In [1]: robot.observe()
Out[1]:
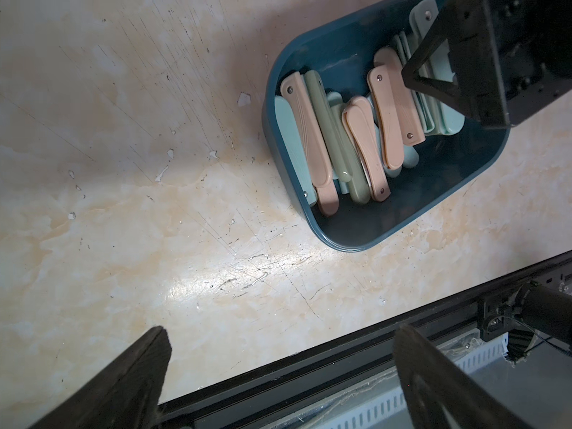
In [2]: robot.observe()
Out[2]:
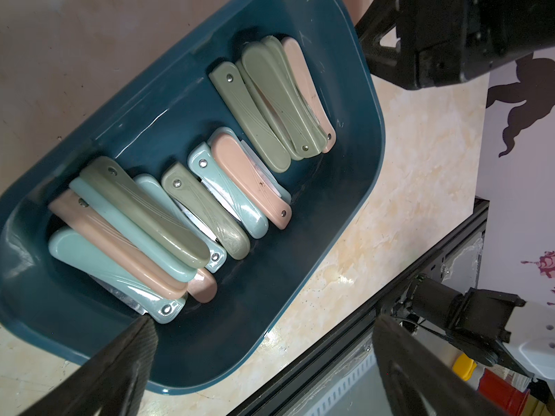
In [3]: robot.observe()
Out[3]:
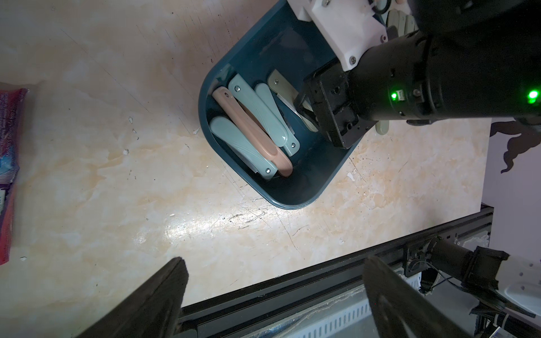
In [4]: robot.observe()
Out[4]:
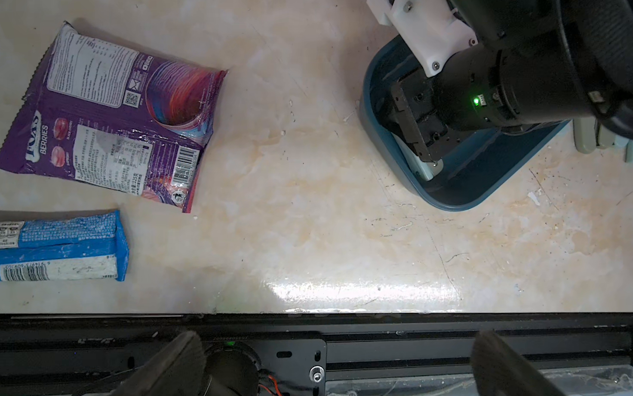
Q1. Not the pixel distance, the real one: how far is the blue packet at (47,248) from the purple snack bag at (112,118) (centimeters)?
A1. about 12.2 centimetres

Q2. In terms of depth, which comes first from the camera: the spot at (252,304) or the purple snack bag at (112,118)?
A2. the purple snack bag at (112,118)

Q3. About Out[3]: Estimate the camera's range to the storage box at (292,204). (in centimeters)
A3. about 20.3 centimetres

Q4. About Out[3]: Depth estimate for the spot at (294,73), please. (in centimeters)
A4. about 25.7 centimetres

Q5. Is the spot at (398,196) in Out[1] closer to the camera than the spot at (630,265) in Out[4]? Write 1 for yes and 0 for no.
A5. 1

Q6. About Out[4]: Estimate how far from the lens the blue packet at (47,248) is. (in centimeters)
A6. about 27.0 centimetres

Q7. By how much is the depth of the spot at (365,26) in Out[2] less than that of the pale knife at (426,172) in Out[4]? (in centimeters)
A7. 12.0 centimetres

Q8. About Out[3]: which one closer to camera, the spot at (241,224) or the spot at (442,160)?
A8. the spot at (241,224)

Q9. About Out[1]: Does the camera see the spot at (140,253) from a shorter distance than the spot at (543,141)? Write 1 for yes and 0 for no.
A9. 1

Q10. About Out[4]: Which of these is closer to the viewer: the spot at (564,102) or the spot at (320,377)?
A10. the spot at (564,102)

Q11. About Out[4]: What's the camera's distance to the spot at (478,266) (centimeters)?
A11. about 33.3 centimetres

